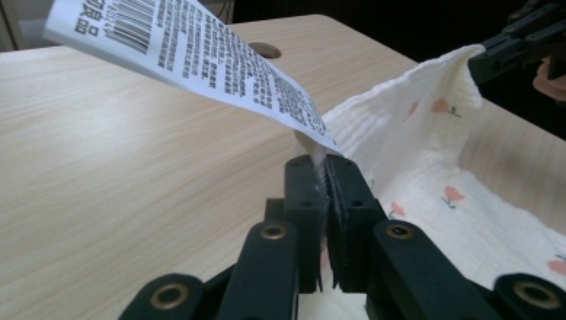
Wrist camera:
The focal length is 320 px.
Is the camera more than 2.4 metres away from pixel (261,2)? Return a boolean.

false

